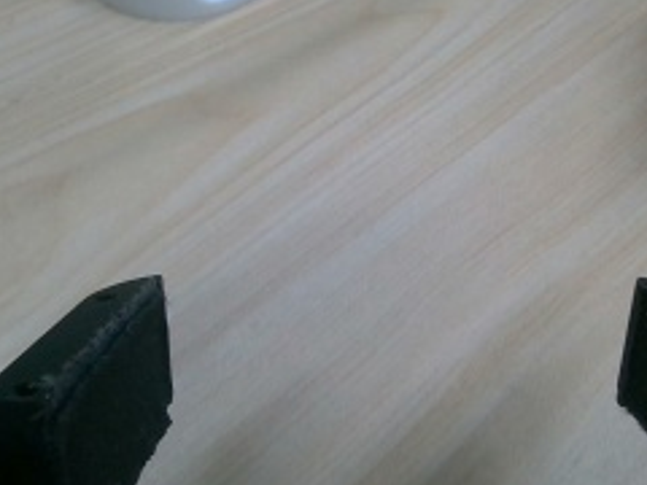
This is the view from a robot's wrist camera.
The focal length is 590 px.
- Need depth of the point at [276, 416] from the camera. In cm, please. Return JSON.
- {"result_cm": 13}
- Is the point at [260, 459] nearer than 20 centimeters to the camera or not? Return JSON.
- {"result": true}
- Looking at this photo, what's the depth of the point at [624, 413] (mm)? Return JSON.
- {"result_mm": 129}
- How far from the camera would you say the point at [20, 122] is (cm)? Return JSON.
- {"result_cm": 17}
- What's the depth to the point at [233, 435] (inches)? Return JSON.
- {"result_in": 5}
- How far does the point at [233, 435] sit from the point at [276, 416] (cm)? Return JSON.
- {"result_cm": 1}
